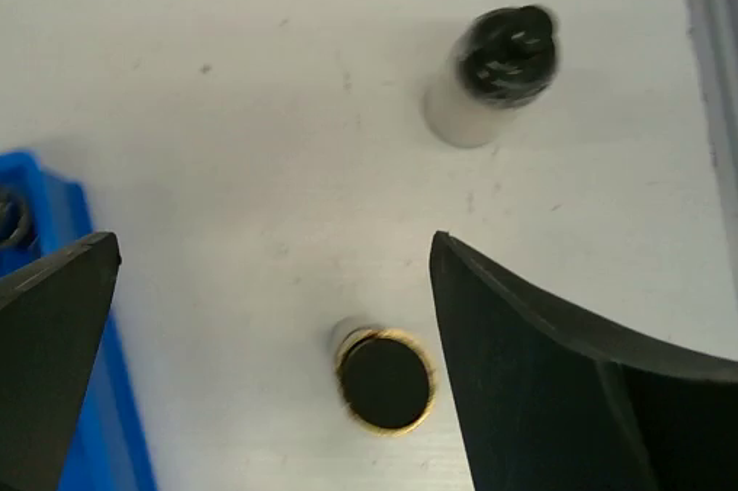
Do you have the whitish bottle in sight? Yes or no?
Yes.
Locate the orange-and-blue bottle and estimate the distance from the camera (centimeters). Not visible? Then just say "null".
null
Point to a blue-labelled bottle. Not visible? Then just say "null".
null
